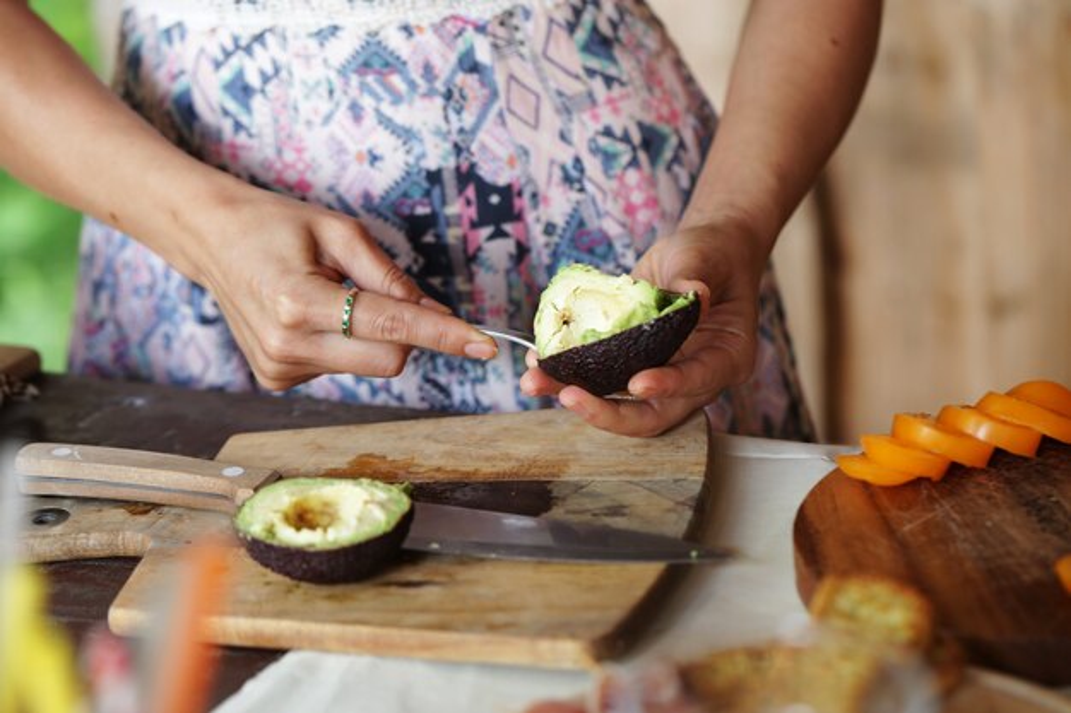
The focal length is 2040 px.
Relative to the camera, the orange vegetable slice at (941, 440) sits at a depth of ninety-four centimetres.
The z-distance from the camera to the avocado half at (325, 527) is eighty-nine centimetres.
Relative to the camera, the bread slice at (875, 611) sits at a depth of eighty-one centimetres.
